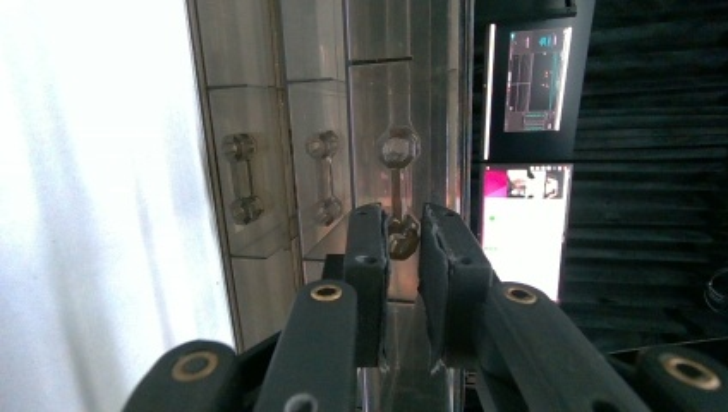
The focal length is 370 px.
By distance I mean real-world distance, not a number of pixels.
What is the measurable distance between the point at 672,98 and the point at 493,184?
0.885m

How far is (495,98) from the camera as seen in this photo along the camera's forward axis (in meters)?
1.598

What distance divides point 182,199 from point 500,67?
167.8 centimetres

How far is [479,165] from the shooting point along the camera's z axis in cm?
165.2

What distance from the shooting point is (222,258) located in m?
0.165

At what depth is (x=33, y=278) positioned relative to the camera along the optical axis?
0.301ft

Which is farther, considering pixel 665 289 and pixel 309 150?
pixel 665 289

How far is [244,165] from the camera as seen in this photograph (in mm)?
148

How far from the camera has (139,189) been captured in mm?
121

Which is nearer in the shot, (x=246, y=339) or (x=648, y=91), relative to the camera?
(x=246, y=339)

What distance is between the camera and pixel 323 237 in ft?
0.486

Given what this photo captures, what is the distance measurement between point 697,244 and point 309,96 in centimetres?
223.5

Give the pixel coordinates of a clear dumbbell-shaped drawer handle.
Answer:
(397, 184)

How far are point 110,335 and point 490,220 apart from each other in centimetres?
167.4

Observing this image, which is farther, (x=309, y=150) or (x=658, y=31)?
(x=658, y=31)

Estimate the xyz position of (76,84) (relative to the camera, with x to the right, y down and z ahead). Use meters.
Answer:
(-0.077, -0.033, 0.099)

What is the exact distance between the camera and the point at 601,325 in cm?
187.5

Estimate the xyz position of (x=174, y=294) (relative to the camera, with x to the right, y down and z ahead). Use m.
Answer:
(-0.071, 0.033, 0.139)
